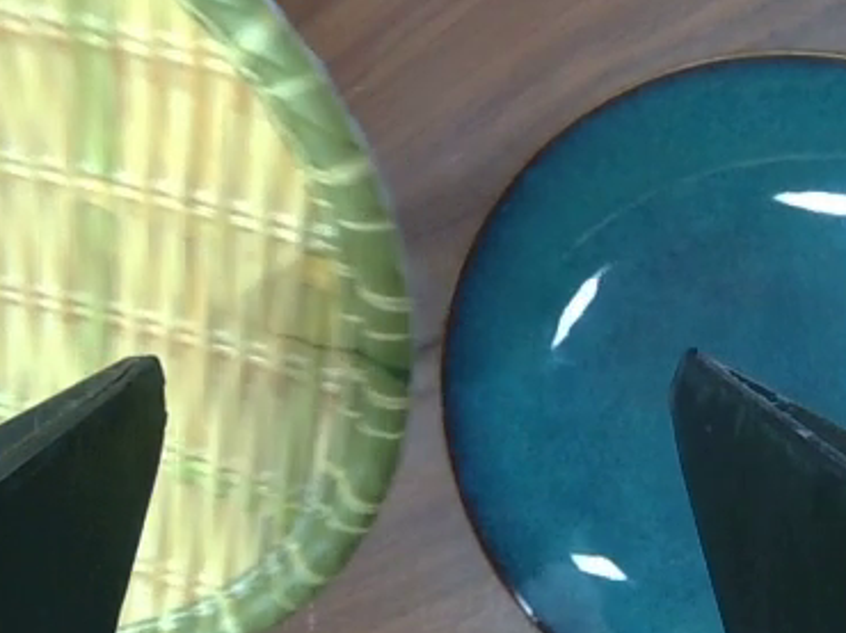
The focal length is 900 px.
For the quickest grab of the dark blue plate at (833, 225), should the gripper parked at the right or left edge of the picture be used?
right
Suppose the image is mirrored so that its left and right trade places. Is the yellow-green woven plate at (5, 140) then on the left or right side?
right
